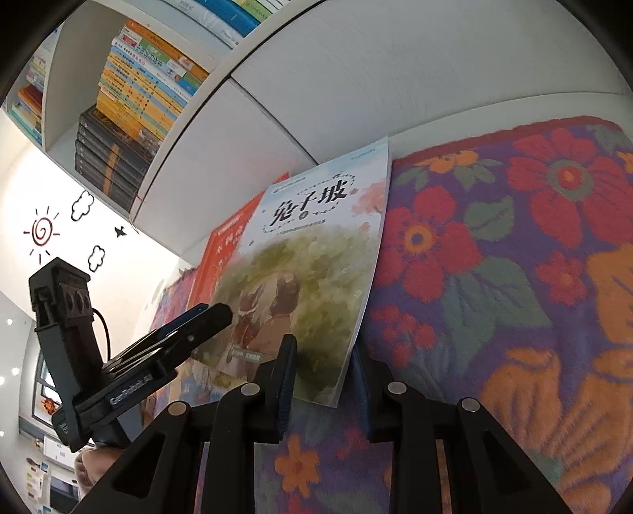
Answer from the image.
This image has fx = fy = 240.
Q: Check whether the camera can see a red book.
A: yes
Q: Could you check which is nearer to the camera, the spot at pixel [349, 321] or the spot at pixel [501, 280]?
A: The spot at pixel [501, 280] is nearer.
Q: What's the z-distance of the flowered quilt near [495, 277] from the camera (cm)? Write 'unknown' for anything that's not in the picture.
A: I'd say 9.2 centimetres.
